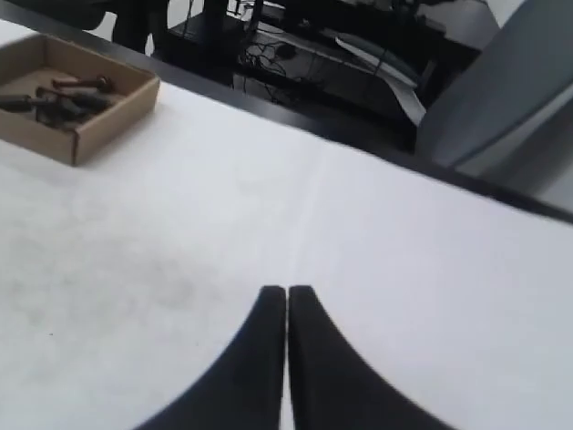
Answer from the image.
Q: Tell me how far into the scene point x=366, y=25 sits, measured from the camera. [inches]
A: Approximately 47.1 inches.
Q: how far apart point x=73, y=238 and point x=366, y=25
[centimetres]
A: 107.5 centimetres
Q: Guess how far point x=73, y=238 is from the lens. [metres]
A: About 0.341 metres.
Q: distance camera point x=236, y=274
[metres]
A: About 0.363 metres.
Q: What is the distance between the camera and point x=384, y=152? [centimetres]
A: Its depth is about 60.2 centimetres.
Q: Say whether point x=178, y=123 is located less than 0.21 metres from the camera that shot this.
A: No.
